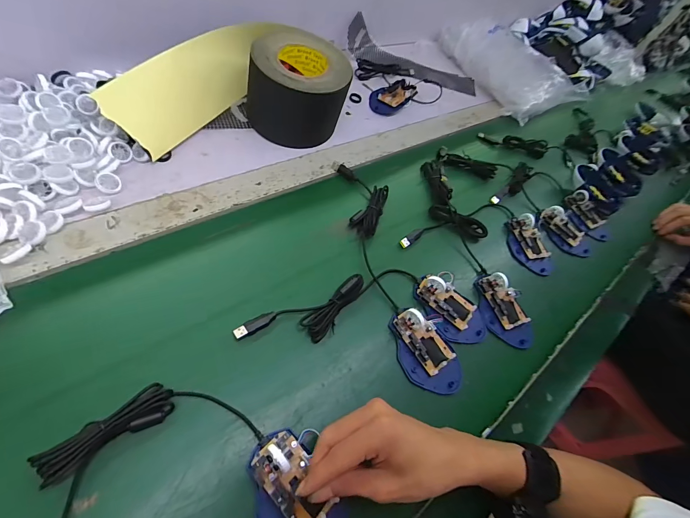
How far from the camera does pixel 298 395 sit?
1.152ft

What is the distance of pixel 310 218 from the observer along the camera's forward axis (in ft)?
1.609

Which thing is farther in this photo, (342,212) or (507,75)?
(507,75)

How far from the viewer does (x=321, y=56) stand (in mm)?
532

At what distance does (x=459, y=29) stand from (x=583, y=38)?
598mm

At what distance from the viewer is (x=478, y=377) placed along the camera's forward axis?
43.5cm

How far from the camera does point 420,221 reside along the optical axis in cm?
54.2

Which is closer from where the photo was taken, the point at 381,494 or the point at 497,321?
the point at 381,494

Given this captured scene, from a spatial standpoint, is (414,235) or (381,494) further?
(414,235)

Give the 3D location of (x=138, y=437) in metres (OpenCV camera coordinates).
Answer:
(-0.186, 0.160, 0.302)

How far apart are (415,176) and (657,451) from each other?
0.953 m

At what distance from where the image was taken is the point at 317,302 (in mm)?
408

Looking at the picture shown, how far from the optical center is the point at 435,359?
405 mm

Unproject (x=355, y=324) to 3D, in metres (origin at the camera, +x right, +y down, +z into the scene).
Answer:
(0.012, 0.080, 0.409)

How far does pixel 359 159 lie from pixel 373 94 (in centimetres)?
20.3

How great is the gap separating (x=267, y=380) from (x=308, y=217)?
23.6 centimetres

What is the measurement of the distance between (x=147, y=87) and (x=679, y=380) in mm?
1002

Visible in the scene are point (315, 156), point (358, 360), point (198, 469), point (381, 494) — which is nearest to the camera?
point (381, 494)

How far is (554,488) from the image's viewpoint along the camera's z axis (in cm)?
29.8

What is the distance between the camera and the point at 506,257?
0.546 meters

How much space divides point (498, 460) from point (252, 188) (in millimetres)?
426

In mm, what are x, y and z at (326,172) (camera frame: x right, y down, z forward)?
(-30, -137, 534)

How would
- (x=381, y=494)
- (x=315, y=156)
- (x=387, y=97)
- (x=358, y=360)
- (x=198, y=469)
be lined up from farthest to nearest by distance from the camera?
(x=387, y=97) > (x=315, y=156) > (x=358, y=360) > (x=198, y=469) > (x=381, y=494)
